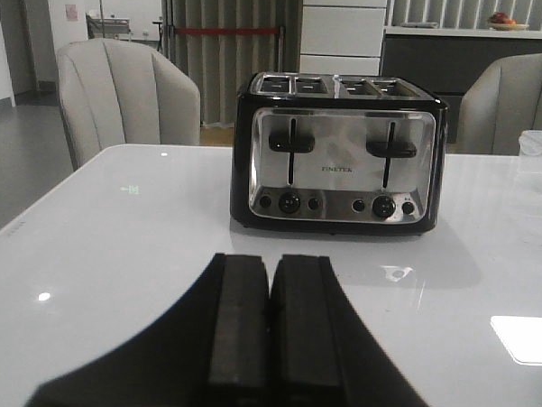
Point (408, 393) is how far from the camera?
The camera is 7.1 centimetres from point (408, 393).
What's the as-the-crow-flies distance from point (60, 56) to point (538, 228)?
136.4 centimetres
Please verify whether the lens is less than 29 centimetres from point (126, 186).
No.
